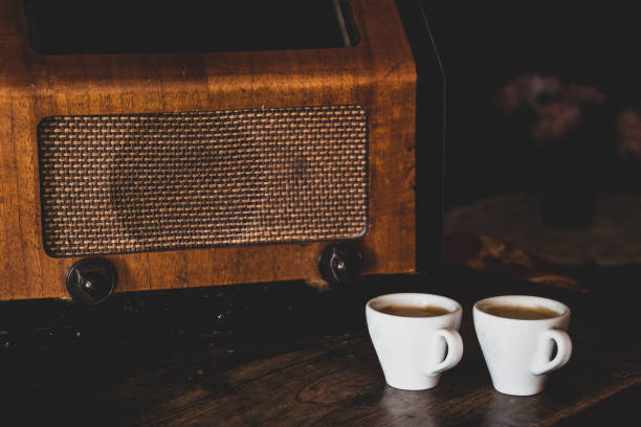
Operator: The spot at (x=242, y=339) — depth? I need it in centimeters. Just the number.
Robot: 91.9
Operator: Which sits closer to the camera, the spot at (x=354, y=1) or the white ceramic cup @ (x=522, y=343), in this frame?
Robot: white ceramic cup @ (x=522, y=343)
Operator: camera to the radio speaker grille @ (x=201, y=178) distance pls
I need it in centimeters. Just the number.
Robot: 86.7
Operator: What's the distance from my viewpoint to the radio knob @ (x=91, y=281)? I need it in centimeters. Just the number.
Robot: 84.1
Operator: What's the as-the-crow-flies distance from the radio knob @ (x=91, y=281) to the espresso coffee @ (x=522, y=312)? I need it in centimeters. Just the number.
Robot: 30.7
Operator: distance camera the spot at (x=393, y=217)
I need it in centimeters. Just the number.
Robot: 89.6
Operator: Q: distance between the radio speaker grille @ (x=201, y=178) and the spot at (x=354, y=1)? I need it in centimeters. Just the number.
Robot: 18.4
